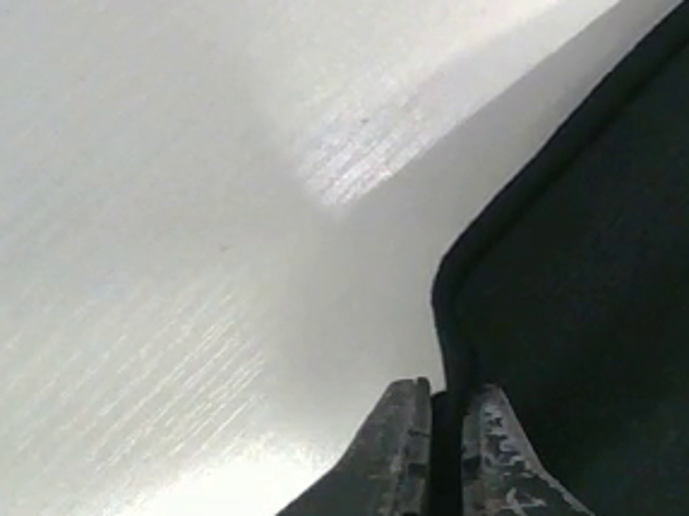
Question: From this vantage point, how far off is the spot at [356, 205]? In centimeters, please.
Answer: approx. 17.3 centimeters

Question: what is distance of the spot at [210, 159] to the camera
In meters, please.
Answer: approx. 0.167 meters

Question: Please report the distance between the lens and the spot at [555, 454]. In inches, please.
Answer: approx. 7.1 inches

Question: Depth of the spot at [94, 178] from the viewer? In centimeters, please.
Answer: approx. 16.5 centimeters

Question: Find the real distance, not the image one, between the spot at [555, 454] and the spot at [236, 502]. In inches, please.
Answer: approx. 2.2 inches

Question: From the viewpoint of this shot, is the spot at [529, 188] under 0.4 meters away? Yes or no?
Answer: yes

